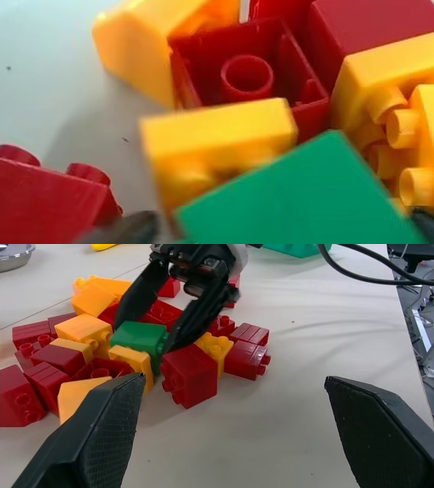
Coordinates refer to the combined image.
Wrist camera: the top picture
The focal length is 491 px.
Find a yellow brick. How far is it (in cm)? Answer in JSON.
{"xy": [213, 143], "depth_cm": 9.8}
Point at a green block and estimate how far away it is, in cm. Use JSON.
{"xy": [295, 242], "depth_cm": 8.8}
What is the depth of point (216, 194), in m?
0.091
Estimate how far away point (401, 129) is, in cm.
10.7
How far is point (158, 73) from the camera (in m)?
0.126
